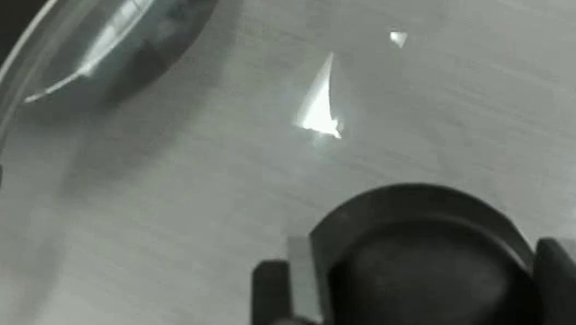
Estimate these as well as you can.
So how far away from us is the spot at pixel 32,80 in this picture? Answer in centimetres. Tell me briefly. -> The spot at pixel 32,80 has a depth from the camera of 21.4 cm.
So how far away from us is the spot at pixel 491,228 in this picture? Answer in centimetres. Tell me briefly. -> The spot at pixel 491,228 has a depth from the camera of 16.0 cm.
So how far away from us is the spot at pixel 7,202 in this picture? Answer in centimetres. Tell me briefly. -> The spot at pixel 7,202 has a depth from the camera of 21.5 cm.
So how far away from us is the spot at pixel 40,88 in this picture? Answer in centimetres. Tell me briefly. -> The spot at pixel 40,88 has a depth from the camera of 21.6 cm.
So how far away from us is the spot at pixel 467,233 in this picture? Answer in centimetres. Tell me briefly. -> The spot at pixel 467,233 has a depth from the camera of 15.7 cm.
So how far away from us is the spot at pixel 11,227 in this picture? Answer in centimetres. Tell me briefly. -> The spot at pixel 11,227 has a depth from the camera of 21.6 cm.
